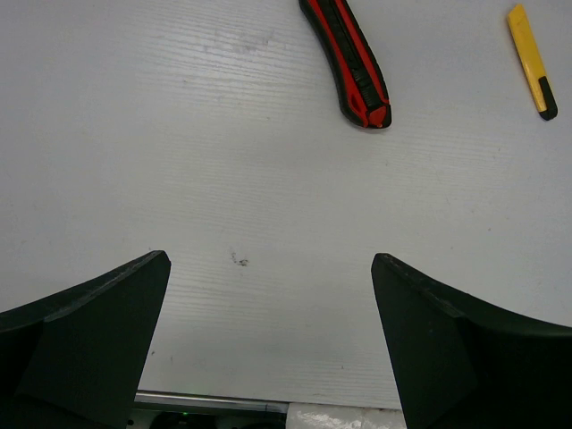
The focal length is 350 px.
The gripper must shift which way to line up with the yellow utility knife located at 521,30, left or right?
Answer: right
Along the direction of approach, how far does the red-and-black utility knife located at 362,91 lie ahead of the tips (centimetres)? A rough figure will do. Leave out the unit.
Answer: 18
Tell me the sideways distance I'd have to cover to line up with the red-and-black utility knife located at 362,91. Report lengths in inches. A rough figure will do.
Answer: right 3
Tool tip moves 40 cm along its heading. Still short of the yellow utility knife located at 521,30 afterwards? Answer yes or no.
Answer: No
